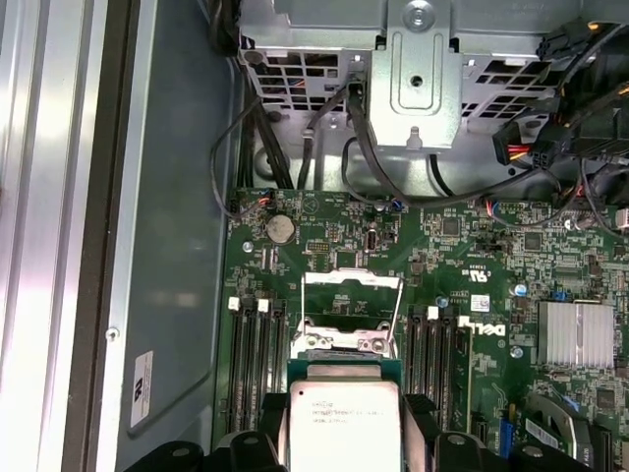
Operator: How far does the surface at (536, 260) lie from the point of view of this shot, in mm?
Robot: 275 millimeters.
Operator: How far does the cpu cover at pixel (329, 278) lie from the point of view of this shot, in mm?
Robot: 277 millimeters.
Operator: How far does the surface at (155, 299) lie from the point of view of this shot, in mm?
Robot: 182 millimeters.
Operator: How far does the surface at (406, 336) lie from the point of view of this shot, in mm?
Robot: 275 millimeters.
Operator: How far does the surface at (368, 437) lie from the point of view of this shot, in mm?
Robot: 142 millimeters.
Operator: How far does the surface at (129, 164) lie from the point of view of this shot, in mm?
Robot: 140 millimeters.
